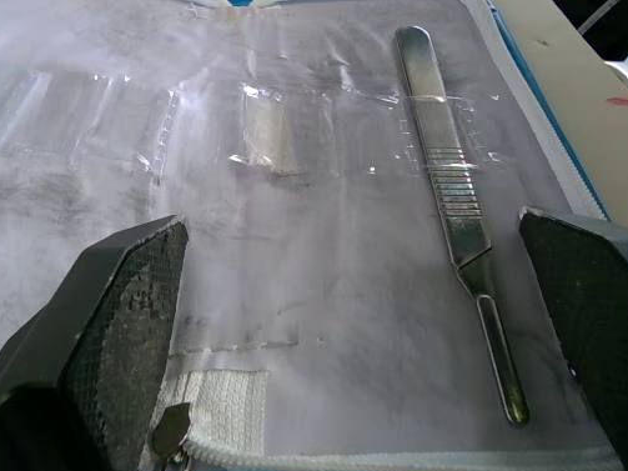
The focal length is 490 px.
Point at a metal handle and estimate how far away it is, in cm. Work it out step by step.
Location: (516, 410)
Endpoints: (483, 295), (520, 425)
Span in pixels = √((520 - 483)² + (425 - 295)²) = 135 px
Real span ≈ 2.2 cm
Depth = focal length · real span / span in pixels = 490 · 2.2 / 135 = 8.0 cm
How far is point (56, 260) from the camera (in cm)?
9.5
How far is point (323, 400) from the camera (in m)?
0.078
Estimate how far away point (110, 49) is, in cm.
14.8
